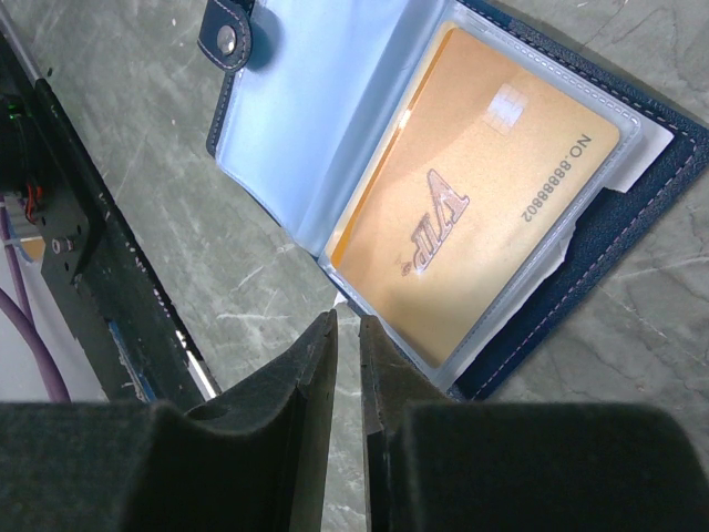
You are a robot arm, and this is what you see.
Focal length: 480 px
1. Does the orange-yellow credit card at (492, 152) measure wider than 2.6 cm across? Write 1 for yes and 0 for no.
1
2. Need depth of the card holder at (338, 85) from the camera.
15.4 cm
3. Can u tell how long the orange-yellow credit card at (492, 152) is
8.5 cm
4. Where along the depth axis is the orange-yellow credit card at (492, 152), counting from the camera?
12.8 cm
